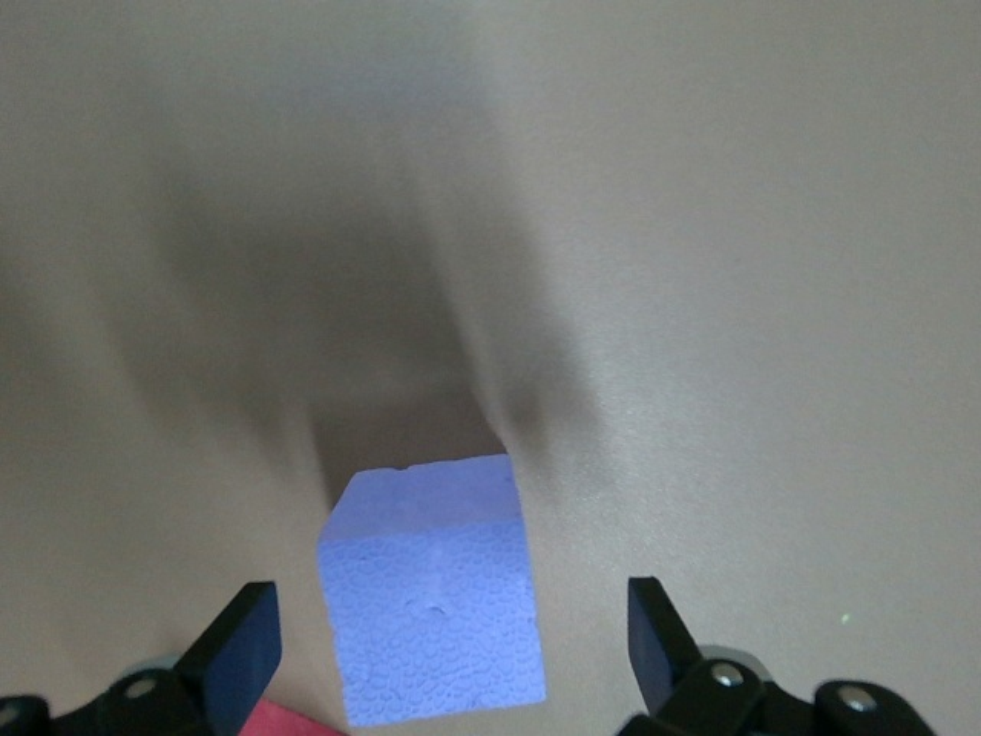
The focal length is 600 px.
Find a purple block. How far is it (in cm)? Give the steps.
Location: (423, 545)
Opposite edges: (329, 604), (531, 575)
Span in the image = √((531 - 329)² + (604 - 575)²) = 204 px
True span ≈ 5.6 cm
Depth = focal length · true span / span in the image = 600 · 5.6 / 204 = 16.5 cm
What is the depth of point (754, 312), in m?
0.211
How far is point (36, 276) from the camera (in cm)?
20.7
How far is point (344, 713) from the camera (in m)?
0.229
